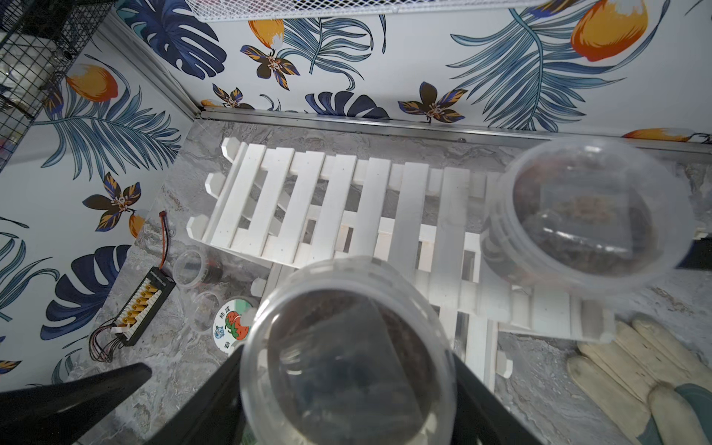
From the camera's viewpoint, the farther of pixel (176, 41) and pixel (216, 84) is pixel (216, 84).
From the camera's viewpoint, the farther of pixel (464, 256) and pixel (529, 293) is pixel (464, 256).
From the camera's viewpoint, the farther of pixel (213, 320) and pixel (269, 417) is pixel (213, 320).
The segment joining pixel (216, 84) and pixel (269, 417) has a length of 29 inches.
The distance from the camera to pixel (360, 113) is 23 inches.
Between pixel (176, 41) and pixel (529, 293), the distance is 29 inches.
